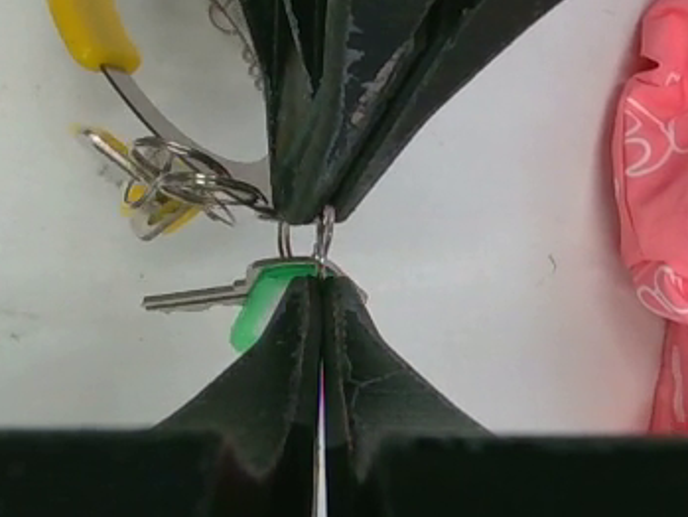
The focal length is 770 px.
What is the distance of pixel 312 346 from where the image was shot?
0.11 m

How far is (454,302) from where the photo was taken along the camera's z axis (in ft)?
1.13

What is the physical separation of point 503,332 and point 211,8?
7.82 inches

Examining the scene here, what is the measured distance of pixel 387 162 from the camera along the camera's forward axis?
140 mm

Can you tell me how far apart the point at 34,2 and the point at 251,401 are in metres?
0.19

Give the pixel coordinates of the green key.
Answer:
(259, 300)

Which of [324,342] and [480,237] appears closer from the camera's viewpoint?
[324,342]

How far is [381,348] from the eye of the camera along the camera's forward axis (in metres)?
0.11

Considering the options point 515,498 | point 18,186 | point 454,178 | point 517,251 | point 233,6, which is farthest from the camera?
point 517,251

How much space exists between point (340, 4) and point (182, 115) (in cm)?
17.5

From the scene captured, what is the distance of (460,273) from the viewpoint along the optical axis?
0.34 metres

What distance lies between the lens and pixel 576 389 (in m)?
0.40

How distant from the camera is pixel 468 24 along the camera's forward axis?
4.21 inches

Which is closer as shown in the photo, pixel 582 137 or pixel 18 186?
pixel 18 186

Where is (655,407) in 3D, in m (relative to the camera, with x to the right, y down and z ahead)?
(0.171, 0.081, 0.429)

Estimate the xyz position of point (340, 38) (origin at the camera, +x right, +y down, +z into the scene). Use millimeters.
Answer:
(-1, -31, 106)

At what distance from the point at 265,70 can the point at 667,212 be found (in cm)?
24.5

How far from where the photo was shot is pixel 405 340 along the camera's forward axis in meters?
0.33
